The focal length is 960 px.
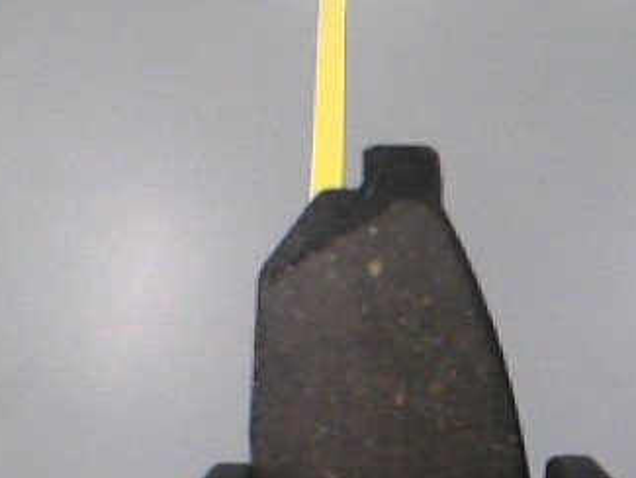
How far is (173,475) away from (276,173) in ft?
1.919

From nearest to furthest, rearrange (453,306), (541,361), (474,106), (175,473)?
1. (453,306)
2. (175,473)
3. (541,361)
4. (474,106)

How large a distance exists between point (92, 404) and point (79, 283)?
22.4 cm

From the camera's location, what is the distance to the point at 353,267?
166 mm

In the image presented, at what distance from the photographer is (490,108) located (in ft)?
5.853

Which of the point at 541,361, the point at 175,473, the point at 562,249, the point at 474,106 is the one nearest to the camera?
the point at 175,473

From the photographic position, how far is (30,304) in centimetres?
144.7

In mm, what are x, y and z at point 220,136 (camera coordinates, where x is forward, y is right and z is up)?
(1710, -169, 178)

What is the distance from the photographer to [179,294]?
1.458 m

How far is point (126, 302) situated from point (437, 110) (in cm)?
68.7

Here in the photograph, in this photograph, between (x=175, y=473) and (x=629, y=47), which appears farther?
(x=629, y=47)

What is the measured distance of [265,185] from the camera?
1.626 m

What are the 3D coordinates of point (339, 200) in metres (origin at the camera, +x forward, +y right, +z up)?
(0.170, 0.004, 0.007)

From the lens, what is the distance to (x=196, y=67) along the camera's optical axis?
1847 mm

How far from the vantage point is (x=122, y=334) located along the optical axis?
1.408m

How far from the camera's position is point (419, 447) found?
0.145 m

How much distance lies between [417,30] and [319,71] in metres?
0.250

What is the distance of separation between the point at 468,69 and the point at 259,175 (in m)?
0.502

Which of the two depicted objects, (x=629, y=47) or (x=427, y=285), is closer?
(x=427, y=285)

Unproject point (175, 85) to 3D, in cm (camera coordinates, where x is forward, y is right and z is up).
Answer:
(180.8, -25.8, 28.0)

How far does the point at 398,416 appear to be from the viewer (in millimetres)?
150

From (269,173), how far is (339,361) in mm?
1496

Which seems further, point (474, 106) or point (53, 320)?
point (474, 106)
